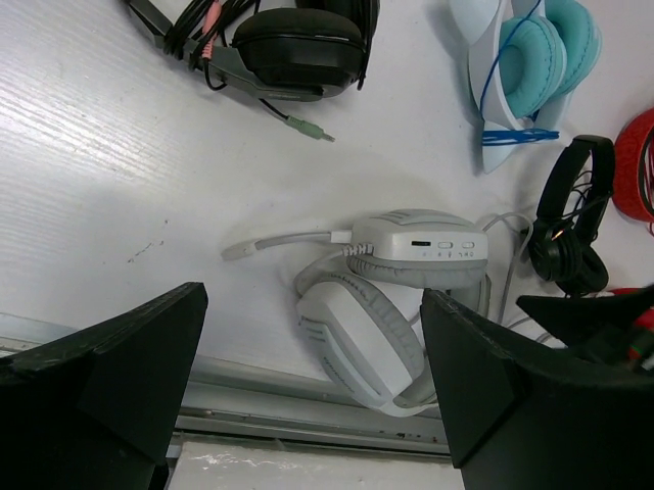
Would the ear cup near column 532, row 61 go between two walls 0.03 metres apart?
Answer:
No.
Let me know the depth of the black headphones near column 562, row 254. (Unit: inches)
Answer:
16.4 inches.
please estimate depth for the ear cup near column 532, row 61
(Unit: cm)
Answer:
33.9 centimetres.
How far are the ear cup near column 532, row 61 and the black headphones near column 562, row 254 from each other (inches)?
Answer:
7.7 inches.
